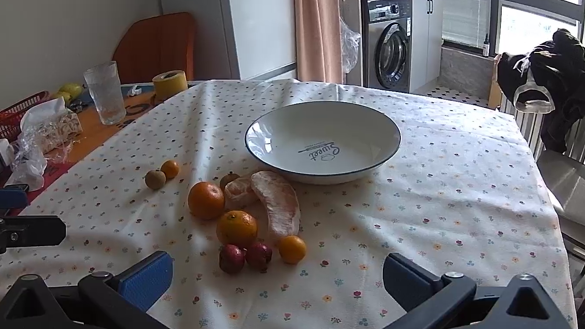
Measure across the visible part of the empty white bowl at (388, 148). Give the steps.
Physical span ≈ 20.0 cm
Edge pixels: (244, 143), (400, 143)
Span in the image = 400 − 244 = 156 px
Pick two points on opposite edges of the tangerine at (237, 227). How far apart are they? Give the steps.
Physical span ≈ 3.9 cm
Edge pixels: (219, 221), (257, 234)
Span in the image = √((257 − 219)² + (234 − 221)²) = 40 px
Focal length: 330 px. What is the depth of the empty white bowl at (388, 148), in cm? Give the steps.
Distance from the camera = focal length × physical span / span in the image = 330 × 20.0 / 156 = 42.3 cm
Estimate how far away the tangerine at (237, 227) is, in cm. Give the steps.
Distance from the camera = focal length × physical span / span in the image = 330 × 3.9 / 40 = 32.2 cm
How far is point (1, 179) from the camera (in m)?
0.499
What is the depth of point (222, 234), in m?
0.310
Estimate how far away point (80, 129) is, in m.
0.627
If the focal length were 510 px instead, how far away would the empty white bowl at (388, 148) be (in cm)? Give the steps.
Distance from the camera = focal length × physical span / span in the image = 510 × 20.0 / 156 = 65.4 cm
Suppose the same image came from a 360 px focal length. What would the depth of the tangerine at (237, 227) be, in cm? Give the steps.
Distance from the camera = focal length × physical span / span in the image = 360 × 3.9 / 40 = 35.1 cm
